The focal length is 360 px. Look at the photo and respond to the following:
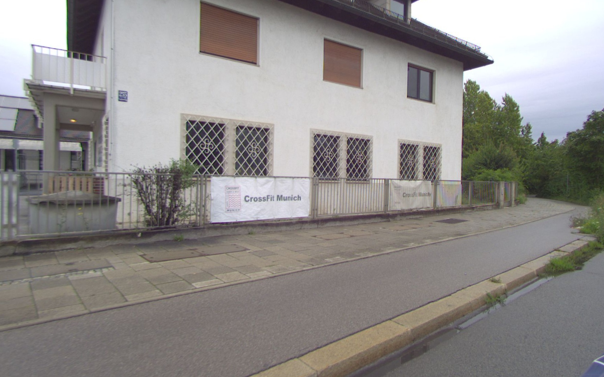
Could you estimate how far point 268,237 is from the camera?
7.34m

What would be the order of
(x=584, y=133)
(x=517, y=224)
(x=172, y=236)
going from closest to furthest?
(x=172, y=236)
(x=517, y=224)
(x=584, y=133)

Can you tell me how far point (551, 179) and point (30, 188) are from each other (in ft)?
198

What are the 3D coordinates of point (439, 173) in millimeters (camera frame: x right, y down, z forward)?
(5923, -623, 15380)

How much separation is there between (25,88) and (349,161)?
951 centimetres

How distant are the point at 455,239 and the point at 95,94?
985 cm

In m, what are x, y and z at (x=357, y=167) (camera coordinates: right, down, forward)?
(2.00, -0.72, 12.98)

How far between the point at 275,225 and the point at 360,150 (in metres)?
5.73

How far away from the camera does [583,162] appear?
26658 mm

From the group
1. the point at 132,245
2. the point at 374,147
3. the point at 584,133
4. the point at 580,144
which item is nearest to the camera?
the point at 132,245

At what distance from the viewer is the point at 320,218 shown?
35.3 ft

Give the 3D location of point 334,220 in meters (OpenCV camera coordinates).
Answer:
(0.82, 0.79, 9.21)

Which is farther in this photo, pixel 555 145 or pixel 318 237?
pixel 555 145

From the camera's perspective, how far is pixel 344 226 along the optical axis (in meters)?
9.19

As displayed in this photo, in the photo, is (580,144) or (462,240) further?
(580,144)

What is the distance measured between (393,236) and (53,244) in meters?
6.14

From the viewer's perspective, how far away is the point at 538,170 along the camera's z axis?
5974 centimetres

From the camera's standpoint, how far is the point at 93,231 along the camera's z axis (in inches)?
238

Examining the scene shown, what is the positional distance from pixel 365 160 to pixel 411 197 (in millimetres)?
2553

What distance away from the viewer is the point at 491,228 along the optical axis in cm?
954

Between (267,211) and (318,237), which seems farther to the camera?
(267,211)

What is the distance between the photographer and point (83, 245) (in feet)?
19.2

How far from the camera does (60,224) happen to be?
586cm
